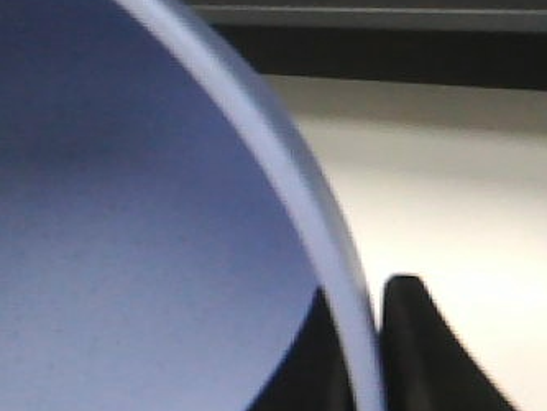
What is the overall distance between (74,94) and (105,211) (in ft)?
0.071

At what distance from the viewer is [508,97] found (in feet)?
1.021

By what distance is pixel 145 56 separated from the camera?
12.6cm

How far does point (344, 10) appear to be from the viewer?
0.268 m

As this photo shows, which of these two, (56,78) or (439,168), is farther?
(439,168)

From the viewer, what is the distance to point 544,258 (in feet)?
1.040

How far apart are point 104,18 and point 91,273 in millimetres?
49

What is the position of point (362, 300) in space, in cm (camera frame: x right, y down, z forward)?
(1.0, 1.0, 9.1)

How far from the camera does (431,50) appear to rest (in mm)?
260

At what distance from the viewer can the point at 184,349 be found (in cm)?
14.8

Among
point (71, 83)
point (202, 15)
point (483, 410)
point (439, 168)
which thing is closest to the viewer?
point (483, 410)

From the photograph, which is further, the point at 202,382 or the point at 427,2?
the point at 427,2

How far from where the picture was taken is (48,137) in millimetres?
145

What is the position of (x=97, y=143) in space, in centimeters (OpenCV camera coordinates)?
(-3.0, -1.1, 14.2)

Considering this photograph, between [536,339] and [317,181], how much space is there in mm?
256

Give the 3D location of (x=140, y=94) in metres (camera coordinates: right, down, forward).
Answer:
(-0.021, -0.018, 0.132)

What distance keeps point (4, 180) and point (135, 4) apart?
68mm

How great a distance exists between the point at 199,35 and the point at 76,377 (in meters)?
0.083

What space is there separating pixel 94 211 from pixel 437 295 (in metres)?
0.227

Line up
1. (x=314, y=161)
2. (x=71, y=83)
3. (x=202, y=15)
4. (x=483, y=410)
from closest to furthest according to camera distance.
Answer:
(x=483, y=410) < (x=314, y=161) < (x=71, y=83) < (x=202, y=15)

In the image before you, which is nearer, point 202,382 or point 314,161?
point 314,161

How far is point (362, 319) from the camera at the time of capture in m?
0.089

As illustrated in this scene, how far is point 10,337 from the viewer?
0.157m
